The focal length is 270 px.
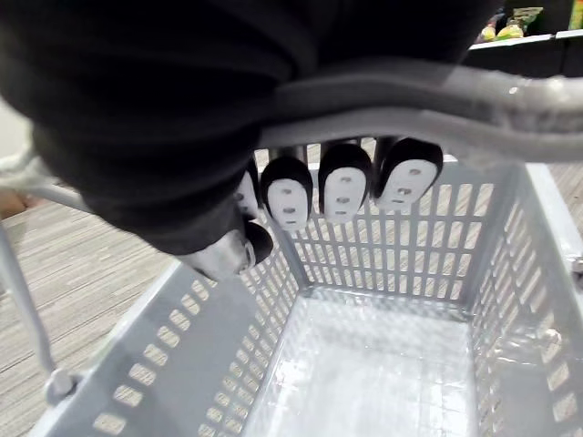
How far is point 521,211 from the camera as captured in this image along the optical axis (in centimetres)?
16.9

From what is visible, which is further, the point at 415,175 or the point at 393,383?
the point at 393,383

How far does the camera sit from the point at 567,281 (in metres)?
0.110

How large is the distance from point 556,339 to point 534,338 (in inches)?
0.90

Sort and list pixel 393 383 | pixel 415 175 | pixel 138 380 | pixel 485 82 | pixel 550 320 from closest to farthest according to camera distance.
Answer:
pixel 485 82 → pixel 415 175 → pixel 550 320 → pixel 138 380 → pixel 393 383

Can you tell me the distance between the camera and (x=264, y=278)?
0.994 ft

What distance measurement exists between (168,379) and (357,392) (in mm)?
195

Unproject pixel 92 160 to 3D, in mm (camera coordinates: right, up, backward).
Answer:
(-36, 13, -52)

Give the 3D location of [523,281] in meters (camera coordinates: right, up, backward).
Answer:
(0.135, -0.030, -0.155)

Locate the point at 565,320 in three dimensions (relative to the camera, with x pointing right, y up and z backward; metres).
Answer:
(0.113, -0.037, -0.109)

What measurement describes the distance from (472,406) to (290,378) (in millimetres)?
179

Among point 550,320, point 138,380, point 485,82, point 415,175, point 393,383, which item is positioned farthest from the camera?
point 393,383

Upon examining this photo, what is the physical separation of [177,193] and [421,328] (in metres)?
0.335

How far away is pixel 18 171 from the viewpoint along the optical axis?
18.1cm

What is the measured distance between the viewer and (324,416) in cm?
28.1

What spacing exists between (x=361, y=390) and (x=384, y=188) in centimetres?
27.3

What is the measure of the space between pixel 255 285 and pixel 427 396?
200mm

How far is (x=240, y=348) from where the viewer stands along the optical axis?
277 mm

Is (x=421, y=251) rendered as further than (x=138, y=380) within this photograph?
Yes

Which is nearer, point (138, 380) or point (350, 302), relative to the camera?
point (138, 380)

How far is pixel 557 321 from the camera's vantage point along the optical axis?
0.374ft

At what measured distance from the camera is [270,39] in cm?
4.9

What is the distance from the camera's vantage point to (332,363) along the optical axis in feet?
1.042
